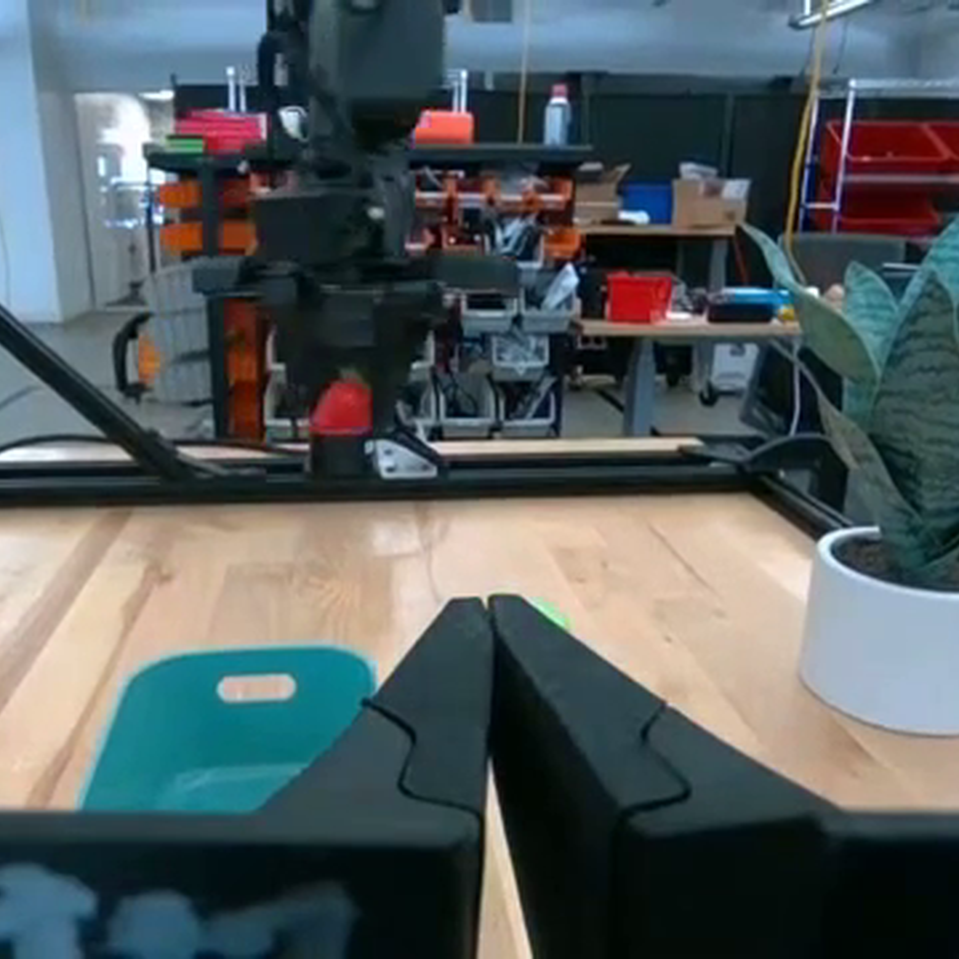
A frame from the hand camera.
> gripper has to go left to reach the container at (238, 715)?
yes
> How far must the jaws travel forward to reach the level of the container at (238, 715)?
around 224 millimetres
